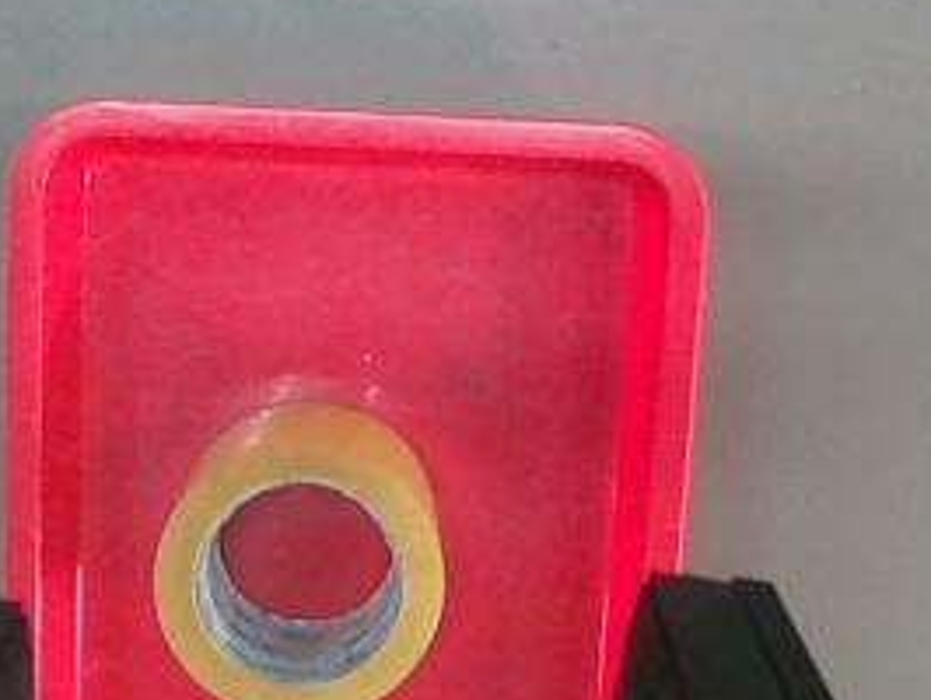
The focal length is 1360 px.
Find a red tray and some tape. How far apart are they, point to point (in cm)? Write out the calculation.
Red tray: pixel (463, 292), depth ~ 54.5 cm
Tape: pixel (267, 666), depth ~ 51.9 cm
Gap across the image ~ 16.1 cm
Depth gap = 54.5 - 51.9 = 2.6 cm
Total distance = sqrt(gap across the image**2 + depth gap**2) = sqrt(16.1**2 + 2.6**2) = 16.3 cm
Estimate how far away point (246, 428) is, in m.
0.533
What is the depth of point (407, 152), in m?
0.522
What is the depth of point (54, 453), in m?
0.529
